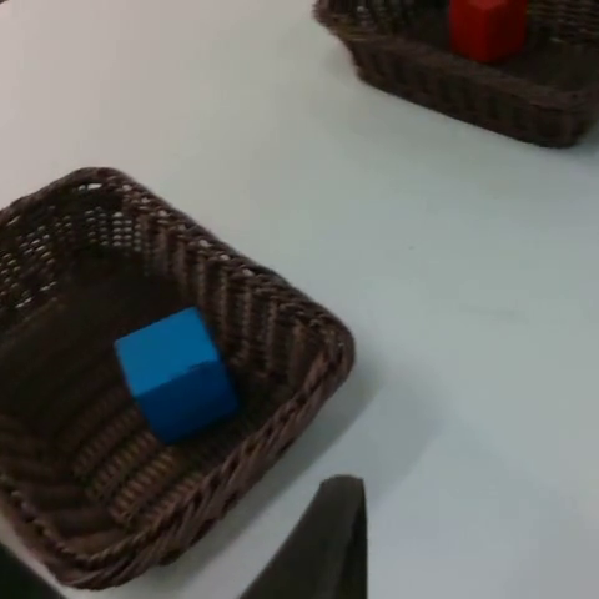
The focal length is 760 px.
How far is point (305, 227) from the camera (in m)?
0.592
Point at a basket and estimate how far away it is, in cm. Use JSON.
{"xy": [101, 261], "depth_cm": 57.1}
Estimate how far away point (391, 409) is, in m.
0.471
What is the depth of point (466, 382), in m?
0.480
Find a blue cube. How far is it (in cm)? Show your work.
Location: (176, 374)
Endpoints: (151, 324), (201, 428)
Size in the image = √((201 - 151)² + (428 - 324)²) = 115 px
Actual size ≈ 6.8 cm
Distance from the camera = focal length × actual size / size in the image = 760 × 6.8 / 115 = 44.9 cm
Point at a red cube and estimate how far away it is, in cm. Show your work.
Location: (487, 28)
Endpoints: (449, 31), (525, 31)
Size in the image = 525 - 449 = 76 px
Actual size ≈ 6.8 cm
Distance from the camera = focal length × actual size / size in the image = 760 × 6.8 / 76 = 68.0 cm
